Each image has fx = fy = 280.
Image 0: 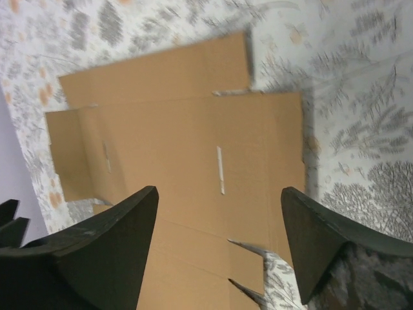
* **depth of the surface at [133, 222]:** 0.112 meters
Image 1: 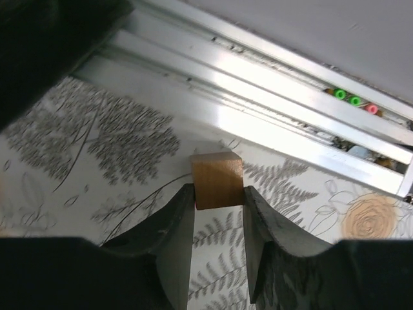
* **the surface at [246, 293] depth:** 0.180 meters
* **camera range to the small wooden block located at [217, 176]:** 0.139 meters
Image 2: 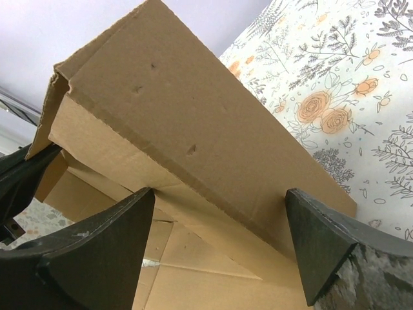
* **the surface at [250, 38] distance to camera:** 0.536 meters
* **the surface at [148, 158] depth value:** 0.115 meters
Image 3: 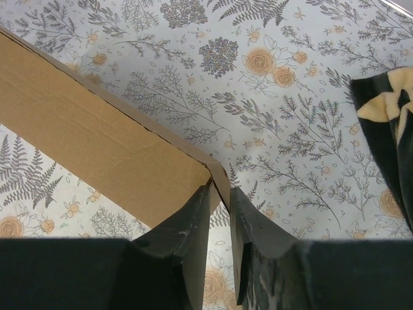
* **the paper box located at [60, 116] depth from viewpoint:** 0.216 meters
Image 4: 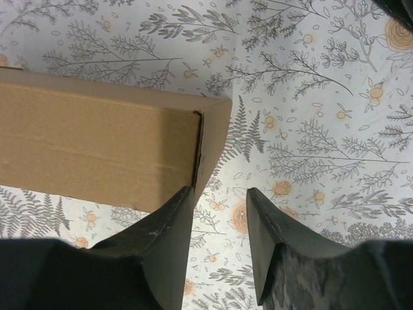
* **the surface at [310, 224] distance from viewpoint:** 0.336 meters
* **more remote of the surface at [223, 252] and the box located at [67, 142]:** The surface at [223, 252]
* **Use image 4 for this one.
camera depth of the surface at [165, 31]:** 0.313 meters
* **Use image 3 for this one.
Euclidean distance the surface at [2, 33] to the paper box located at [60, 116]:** 0.087 meters
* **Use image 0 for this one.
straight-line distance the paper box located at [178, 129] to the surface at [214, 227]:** 0.139 meters
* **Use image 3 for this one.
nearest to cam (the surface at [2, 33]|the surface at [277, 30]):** The surface at [2, 33]
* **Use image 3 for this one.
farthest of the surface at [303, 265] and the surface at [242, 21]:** The surface at [242, 21]
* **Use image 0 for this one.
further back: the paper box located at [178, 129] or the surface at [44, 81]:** The surface at [44, 81]
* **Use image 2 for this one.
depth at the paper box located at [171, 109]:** 0.121 meters
